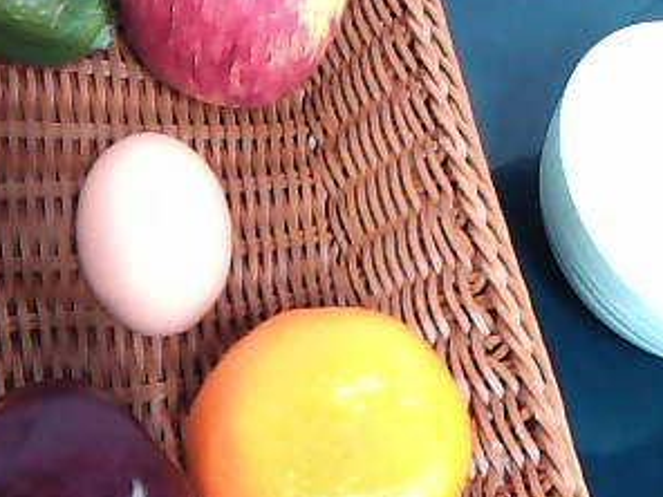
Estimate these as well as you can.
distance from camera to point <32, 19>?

0.312 metres.

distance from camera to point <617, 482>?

0.358 metres.

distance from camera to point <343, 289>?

0.346 metres.

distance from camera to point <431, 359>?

0.279 metres.

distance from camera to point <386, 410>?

0.263 metres.

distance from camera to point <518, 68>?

0.430 metres.

